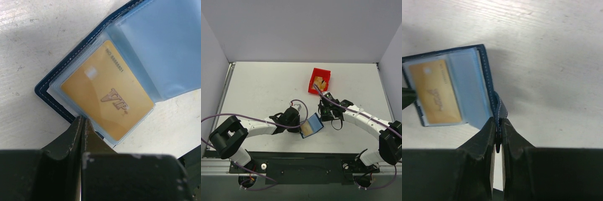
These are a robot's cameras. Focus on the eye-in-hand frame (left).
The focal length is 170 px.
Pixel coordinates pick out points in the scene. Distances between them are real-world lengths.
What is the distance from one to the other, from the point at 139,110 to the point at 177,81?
0.043 metres

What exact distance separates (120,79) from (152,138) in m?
0.103

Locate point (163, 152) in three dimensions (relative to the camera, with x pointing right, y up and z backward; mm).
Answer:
(85, -70, -228)

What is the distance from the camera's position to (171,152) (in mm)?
237

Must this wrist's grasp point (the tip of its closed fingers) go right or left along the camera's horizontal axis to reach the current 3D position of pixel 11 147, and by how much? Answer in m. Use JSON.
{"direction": "left", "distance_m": 0.059}

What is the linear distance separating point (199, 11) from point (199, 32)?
0.016 m

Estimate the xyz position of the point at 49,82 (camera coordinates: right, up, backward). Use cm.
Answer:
(-4.0, 1.4, -12.8)

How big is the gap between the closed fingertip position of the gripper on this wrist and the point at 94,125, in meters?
0.011

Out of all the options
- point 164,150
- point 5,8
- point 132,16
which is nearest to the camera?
point 5,8

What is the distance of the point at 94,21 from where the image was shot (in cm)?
13.1

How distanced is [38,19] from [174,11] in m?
0.096

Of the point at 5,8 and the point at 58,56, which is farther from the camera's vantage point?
the point at 58,56

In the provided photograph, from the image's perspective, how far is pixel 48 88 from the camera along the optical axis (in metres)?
0.129

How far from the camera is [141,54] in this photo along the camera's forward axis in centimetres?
14.3

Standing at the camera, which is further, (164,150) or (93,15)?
(164,150)

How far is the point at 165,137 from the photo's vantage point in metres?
0.219

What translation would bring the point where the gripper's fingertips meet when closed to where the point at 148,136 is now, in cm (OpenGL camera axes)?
(7.4, -2.5, -5.5)

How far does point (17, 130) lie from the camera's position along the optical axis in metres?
0.129

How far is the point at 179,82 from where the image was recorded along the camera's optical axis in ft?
0.512

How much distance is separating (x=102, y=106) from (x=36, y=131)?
6.2 centimetres

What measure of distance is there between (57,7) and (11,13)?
3.2 cm

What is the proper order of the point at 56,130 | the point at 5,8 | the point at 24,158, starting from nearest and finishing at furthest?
1. the point at 24,158
2. the point at 5,8
3. the point at 56,130

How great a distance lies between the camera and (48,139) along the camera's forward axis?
0.473 ft

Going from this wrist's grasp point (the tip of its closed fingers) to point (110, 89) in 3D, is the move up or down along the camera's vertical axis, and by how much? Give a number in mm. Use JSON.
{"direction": "up", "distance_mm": 28}

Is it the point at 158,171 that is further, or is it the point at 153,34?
the point at 153,34

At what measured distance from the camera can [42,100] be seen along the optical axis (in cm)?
13.2

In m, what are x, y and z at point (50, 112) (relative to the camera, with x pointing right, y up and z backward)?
(-0.043, -0.010, -0.137)
